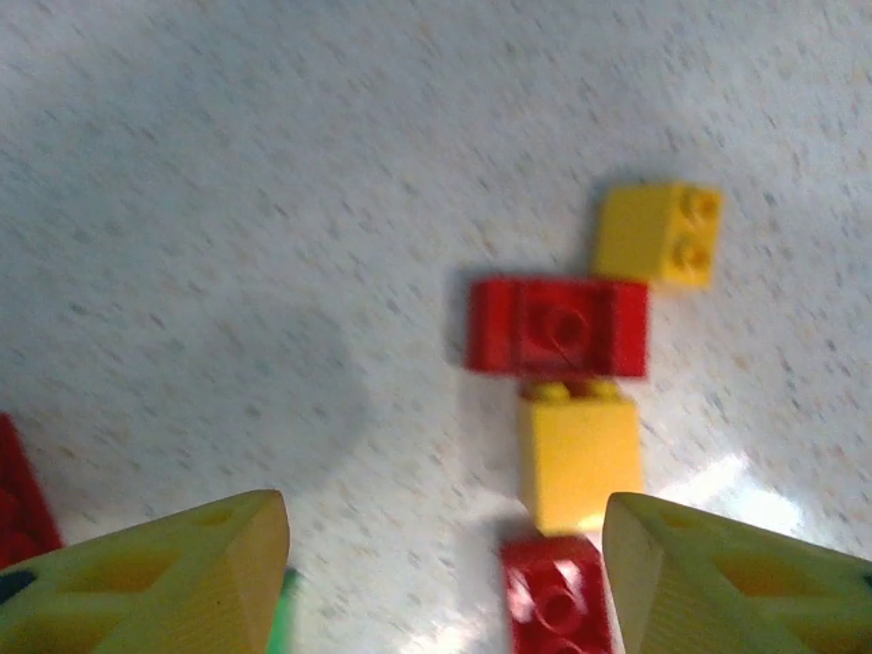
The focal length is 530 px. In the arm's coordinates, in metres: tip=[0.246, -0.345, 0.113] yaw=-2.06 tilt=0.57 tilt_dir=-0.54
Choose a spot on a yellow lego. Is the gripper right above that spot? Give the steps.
Yellow lego: at (579, 461)
Spot straight below the gripper: (435, 448)
Offset right in the image ~ 0.043 m
Offset up in the image ~ -0.001 m
Image right, in the arm's axes = (cos(yaw), sin(yaw)) = (cos(-2.06), sin(-2.06)) = (-0.470, -0.883)
Image up, in the arm's axes = (-sin(yaw), cos(yaw)) = (0.883, -0.470)
Move = offset right * image right + offset up * image up = 0.043 * (-0.470, -0.883) + (-0.001) * (0.883, -0.470) = (-0.021, -0.037) m
New position = tip + move = (0.246, -0.345) + (-0.021, -0.037) = (0.225, -0.382) m
Length of the move = sqrt((-0.021)**2 + (-0.037)**2) = 0.043 m
Lined up (within 0.02 m)? 0.043 >= 0.02, so no
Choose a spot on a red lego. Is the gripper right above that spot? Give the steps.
Red lego: at (557, 327)
Spot straight below the gripper: (435, 448)
Offset right in the image ~ 0.039 m
Offset up in the image ~ 0.041 m
Image right, in the arm's axes = (cos(yaw), sin(yaw)) = (cos(-2.06), sin(-2.06)) = (-0.470, -0.883)
Image up, in the arm's axes = (-sin(yaw), cos(yaw)) = (0.883, -0.470)
Move = offset right * image right + offset up * image up = 0.039 * (-0.470, -0.883) + 0.041 * (0.883, -0.470) = (0.018, -0.054) m
New position = tip + move = (0.246, -0.345) + (0.018, -0.054) = (0.264, -0.399) m
Length of the move = sqrt(0.018**2 + (-0.054)**2) = 0.057 m
Lined up (within 0.02 m)? 0.057 >= 0.02, so no
